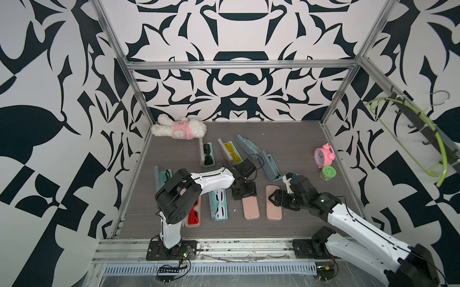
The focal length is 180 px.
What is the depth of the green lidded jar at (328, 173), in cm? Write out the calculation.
Endpoints: (319, 173), (336, 173)
Physical size ≈ 8.5 cm
Apparent size = 336 − 319 = 17 px
Depth = focal length × physical size / apparent size = 180 × 8.5 / 17 = 90.0 cm
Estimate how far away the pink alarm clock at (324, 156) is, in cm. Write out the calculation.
Endpoints: (314, 161), (334, 151)
Physical size ≈ 12.5 cm
Apparent size = √((334 − 314)² + (161 − 151)²) = 22 px
Depth = focal length × physical size / apparent size = 180 × 12.5 / 22 = 102.3 cm
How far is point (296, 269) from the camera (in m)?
0.714
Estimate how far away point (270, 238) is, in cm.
78.8
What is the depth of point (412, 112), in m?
0.643
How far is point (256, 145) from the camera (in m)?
1.085
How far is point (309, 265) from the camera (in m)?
0.722
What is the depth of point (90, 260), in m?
0.730
